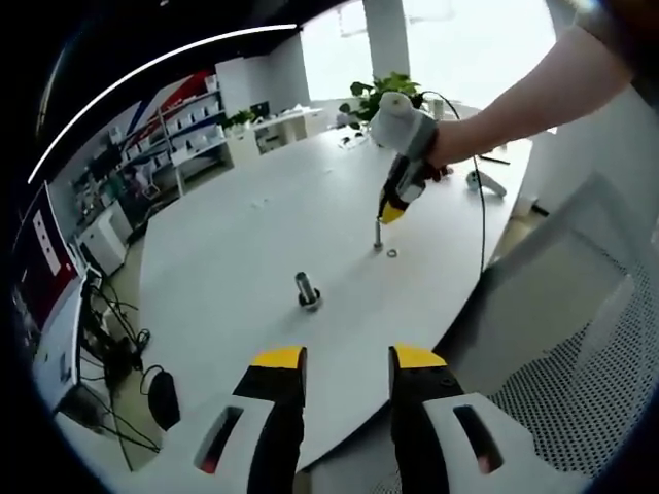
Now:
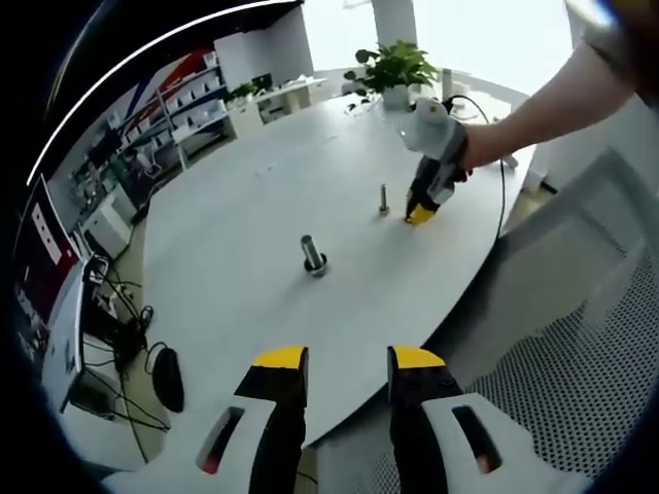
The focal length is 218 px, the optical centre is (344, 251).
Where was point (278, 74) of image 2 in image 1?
[275, 103]
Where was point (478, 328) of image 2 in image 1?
[468, 355]
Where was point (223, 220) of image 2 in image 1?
[220, 250]
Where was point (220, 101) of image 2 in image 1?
[219, 127]
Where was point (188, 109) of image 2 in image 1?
[188, 132]
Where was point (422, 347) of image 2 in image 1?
hidden
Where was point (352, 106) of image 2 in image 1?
[346, 139]
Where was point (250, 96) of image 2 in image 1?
[248, 123]
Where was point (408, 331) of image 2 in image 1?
hidden
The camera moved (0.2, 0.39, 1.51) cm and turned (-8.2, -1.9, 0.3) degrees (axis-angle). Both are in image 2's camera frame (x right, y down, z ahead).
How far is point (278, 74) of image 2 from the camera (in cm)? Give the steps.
Same point in image 1: (275, 103)
Lens distortion: too large to triangulate
Depth ≈ 354.8 cm
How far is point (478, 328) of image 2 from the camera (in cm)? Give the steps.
Same point in image 1: (468, 355)
Lens distortion: too large to triangulate
Depth ≈ 22.9 cm
